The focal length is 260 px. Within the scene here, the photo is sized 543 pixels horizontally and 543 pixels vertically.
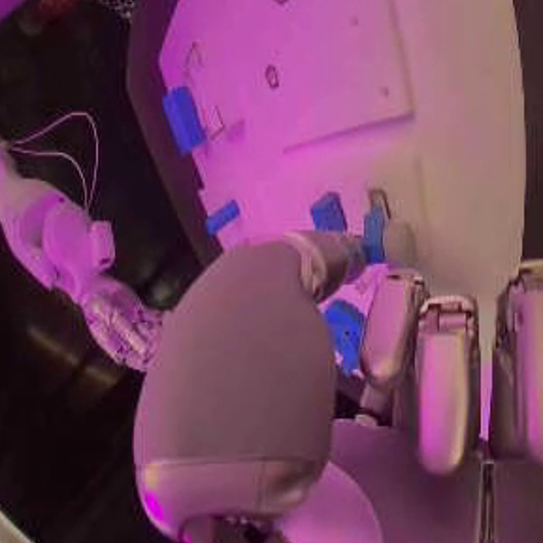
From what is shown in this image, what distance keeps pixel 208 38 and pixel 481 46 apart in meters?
0.206

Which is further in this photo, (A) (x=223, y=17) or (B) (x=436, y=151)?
(A) (x=223, y=17)

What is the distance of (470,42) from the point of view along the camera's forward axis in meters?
0.064

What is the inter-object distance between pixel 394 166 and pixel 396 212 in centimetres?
2.1

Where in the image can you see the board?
(440, 70)

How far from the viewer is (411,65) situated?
88 mm

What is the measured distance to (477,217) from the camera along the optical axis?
0.307 ft

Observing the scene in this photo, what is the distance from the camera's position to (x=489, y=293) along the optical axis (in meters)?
0.103

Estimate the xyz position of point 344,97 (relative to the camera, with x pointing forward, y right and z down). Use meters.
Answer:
(0.118, 0.034, -0.074)

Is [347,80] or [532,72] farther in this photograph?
[347,80]

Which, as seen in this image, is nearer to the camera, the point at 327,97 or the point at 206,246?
the point at 327,97

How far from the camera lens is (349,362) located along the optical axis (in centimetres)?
24.1

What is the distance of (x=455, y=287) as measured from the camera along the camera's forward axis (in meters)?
0.120

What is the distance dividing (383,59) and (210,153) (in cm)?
24.5

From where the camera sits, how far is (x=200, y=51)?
0.613 feet

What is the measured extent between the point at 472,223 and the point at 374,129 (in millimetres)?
66

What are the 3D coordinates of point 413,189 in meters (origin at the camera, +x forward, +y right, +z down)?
(0.115, 0.072, -0.035)

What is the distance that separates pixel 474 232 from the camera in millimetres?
98
